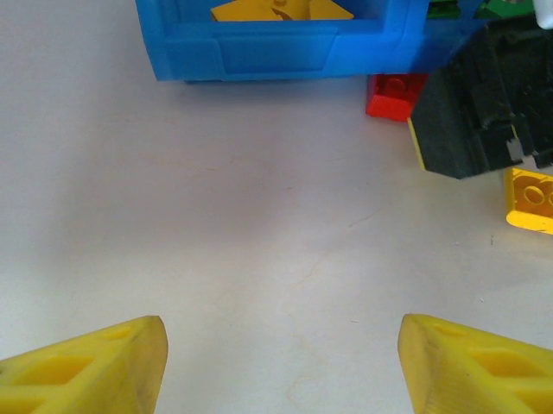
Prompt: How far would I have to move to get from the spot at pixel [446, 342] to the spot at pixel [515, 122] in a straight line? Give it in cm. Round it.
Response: ~12 cm

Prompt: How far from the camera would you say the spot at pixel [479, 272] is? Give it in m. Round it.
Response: ~0.21 m

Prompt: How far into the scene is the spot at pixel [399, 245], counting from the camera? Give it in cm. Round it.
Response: ~21 cm

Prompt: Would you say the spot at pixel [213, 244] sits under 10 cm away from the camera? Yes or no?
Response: no

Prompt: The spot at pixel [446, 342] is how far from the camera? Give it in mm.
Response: ~72 mm

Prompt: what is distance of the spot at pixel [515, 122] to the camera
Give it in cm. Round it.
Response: ~14 cm

